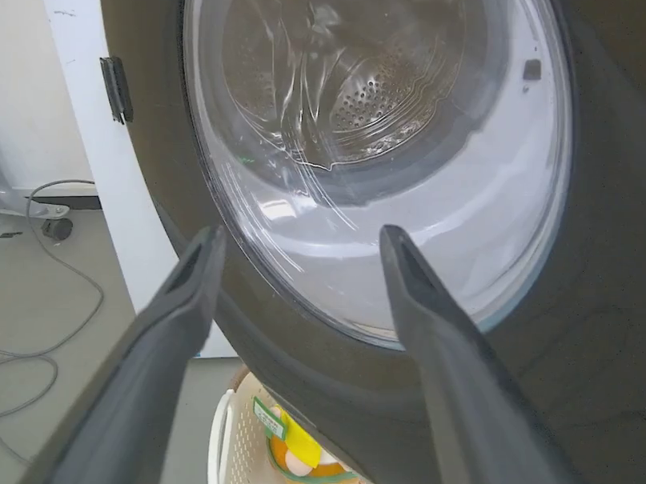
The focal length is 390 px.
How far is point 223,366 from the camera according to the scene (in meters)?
0.67

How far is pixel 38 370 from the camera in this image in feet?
2.17

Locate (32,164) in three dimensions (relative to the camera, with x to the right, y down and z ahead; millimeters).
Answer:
(-761, -201, 967)

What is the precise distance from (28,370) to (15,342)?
81 millimetres

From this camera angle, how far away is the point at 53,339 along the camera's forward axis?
0.71 meters

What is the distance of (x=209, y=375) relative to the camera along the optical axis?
0.66 metres

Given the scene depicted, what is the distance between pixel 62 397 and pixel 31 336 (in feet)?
0.59

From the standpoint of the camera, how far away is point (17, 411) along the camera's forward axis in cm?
60.0

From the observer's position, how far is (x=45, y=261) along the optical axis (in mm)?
895

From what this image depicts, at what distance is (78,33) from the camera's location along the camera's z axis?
0.35 m

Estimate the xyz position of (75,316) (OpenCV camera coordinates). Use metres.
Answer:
(-0.490, 0.148, 0.758)

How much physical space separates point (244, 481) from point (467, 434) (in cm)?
51.1

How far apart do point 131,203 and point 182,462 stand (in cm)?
36.5

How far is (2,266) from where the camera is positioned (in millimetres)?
881

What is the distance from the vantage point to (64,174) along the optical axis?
0.99 m

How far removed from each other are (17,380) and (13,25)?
72.9 centimetres

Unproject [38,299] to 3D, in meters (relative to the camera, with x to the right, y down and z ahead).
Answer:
(-0.597, 0.122, 0.793)
